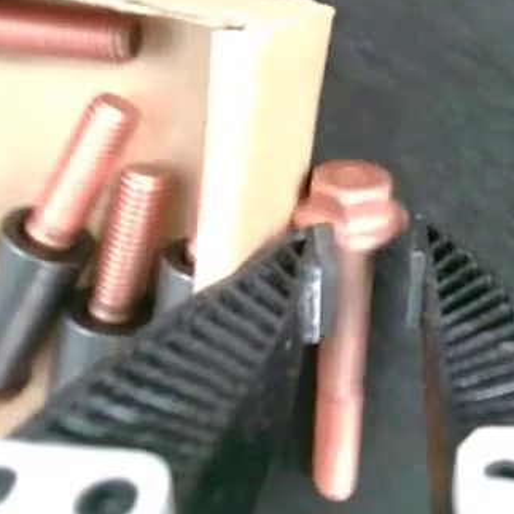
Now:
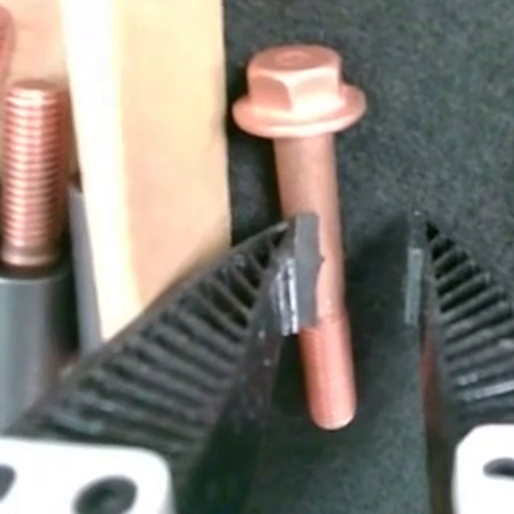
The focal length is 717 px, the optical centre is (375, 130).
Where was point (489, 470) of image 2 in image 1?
on the gripper
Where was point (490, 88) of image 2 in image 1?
out of view
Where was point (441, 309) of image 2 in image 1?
on the gripper
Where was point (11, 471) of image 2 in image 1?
on the gripper
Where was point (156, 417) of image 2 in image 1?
on the gripper
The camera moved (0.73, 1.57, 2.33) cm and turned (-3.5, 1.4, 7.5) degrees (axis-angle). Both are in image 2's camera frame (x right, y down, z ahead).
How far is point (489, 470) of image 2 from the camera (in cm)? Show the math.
In image 1: it moves with the camera, so can't triangulate
Depth by eye ≈ 7.6 cm
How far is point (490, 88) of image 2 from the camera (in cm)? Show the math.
In image 1: out of view, so can't triangulate
Depth by eye ≈ 14.6 cm
